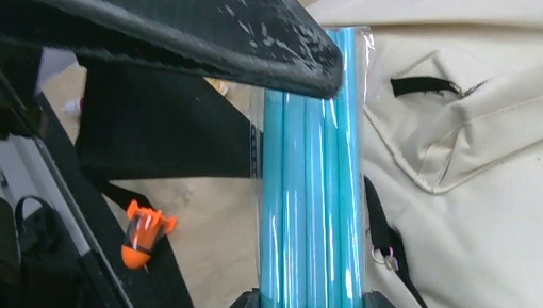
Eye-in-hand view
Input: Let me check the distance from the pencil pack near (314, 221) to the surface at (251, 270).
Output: 22.4 centimeters
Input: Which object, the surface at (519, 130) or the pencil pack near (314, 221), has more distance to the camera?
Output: The surface at (519, 130)
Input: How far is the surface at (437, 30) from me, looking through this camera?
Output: 28.8 centimeters
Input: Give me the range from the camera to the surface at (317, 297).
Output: 13.4 centimeters
